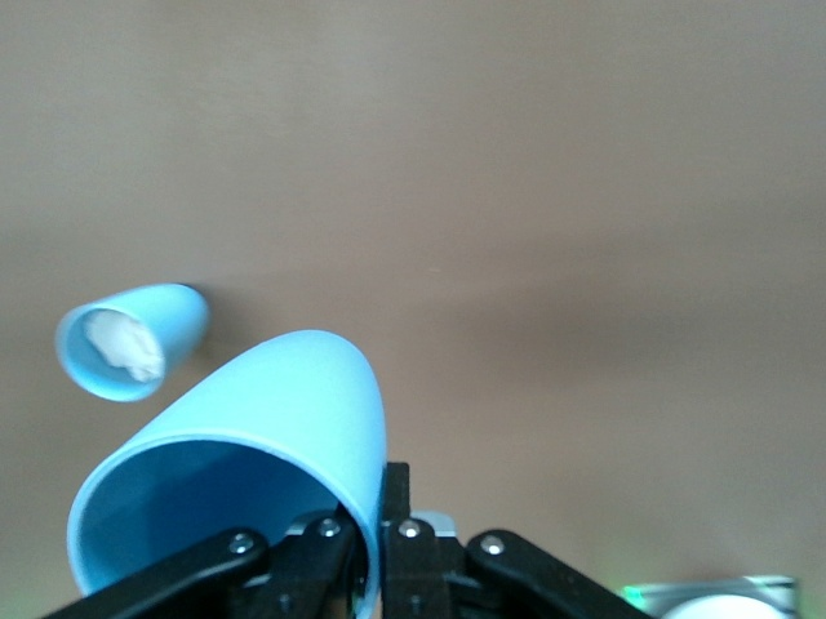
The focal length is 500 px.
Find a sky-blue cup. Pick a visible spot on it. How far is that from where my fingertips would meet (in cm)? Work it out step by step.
Where the fingertips would meet: at (383, 493), depth ≈ 16.4 cm
Sky-blue cup: at (276, 439), depth ≈ 10.9 cm
Forward = object depth − fingertip depth = 10.9 − 16.4 = -5.5 cm
Right of the fingertips ≈ -2.0 cm
Down from the fingertips ≈ -3.2 cm
Total distance = √(forward² + right² + down²) = √((-5.5)² + (-2.0)² + (-3.2)²) = 6.7 cm
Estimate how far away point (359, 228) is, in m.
0.433
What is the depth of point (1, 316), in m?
0.478
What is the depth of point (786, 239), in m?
0.416
